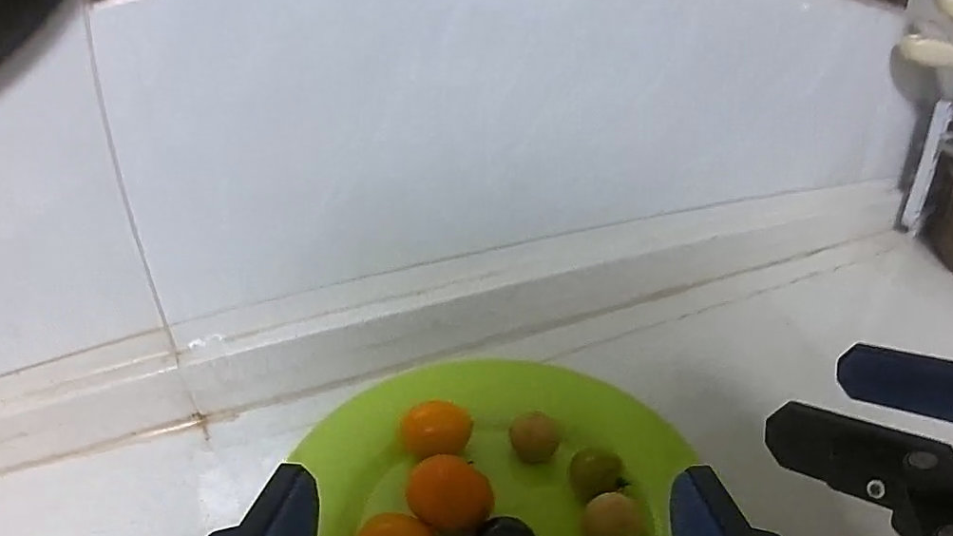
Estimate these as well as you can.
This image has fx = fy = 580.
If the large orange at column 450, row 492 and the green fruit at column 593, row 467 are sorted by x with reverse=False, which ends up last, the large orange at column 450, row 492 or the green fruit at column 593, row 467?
the green fruit
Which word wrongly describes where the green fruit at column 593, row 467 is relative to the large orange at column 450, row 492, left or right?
left
